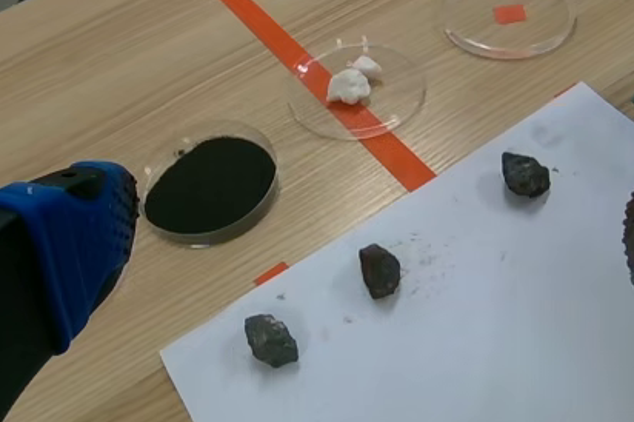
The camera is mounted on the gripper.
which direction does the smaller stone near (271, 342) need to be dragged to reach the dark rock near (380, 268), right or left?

right

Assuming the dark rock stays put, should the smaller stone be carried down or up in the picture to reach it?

up

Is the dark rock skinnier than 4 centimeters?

yes

